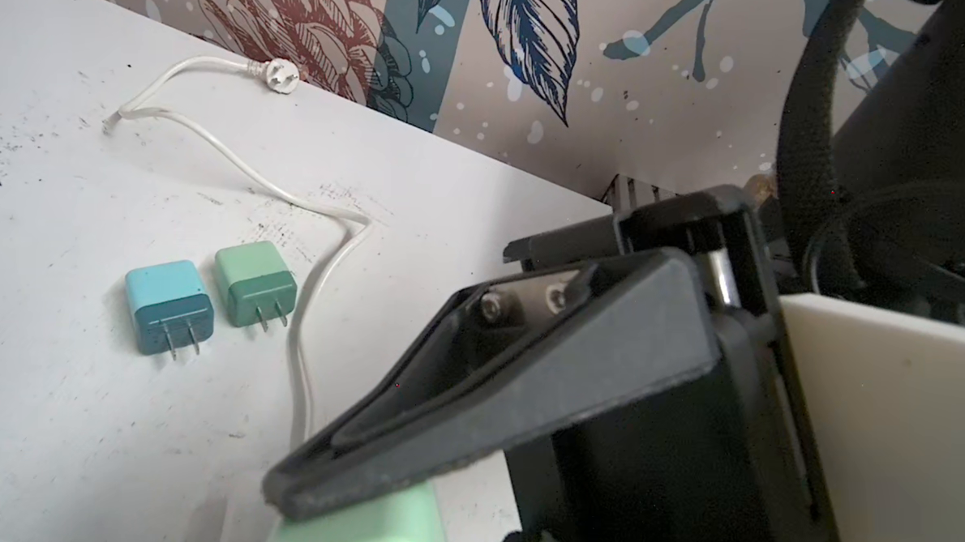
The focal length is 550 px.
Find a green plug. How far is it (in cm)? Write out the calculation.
Location: (252, 270)
Edges: (248, 243), (268, 327)
Size in the image = sqrt((268 - 248)^2 + (327 - 243)^2) = 86 px
Real size ≈ 5.4 cm
Depth = focal length * real size / size in the image = 550 * 5.4 / 86 = 34.5 cm
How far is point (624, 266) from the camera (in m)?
0.101
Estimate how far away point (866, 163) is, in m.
0.145
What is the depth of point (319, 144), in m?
0.517
